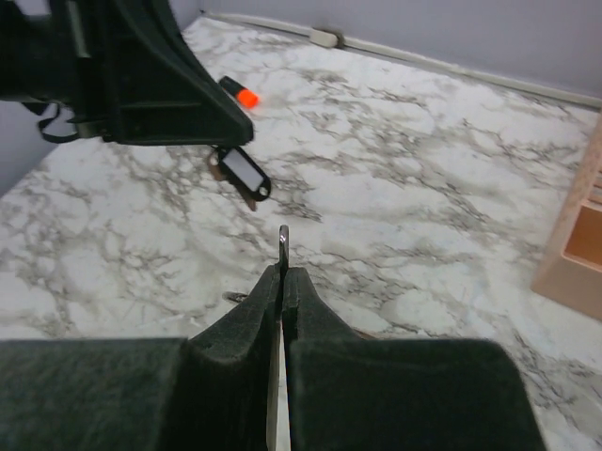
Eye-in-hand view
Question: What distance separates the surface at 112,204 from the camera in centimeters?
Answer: 60cm

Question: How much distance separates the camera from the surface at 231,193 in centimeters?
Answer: 56cm

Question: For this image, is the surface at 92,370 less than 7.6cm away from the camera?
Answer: yes

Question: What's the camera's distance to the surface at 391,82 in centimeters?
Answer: 61cm

